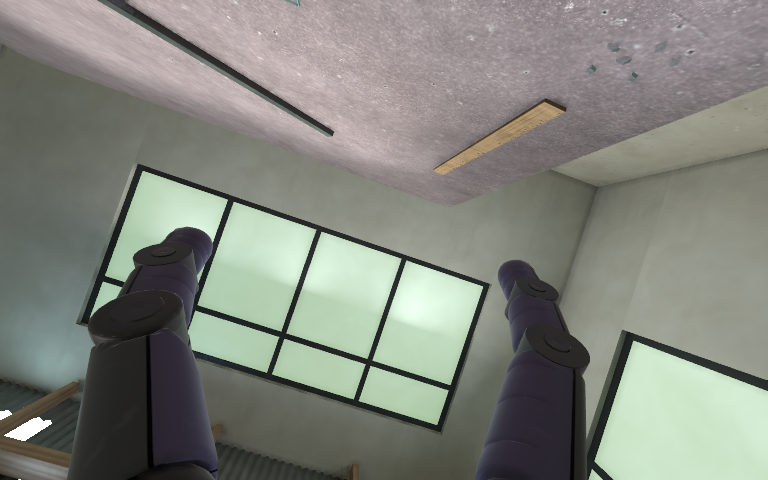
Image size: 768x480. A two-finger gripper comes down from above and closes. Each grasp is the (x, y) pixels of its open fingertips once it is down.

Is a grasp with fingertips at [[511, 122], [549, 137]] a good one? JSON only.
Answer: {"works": false, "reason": "finger_hits_object"}

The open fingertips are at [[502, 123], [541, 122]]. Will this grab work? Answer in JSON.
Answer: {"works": false, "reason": "slips"}

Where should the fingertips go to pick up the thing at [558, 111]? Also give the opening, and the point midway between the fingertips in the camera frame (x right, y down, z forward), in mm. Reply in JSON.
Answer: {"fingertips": [[496, 119], [533, 134]], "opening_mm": 90, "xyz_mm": [282, -244, 627]}

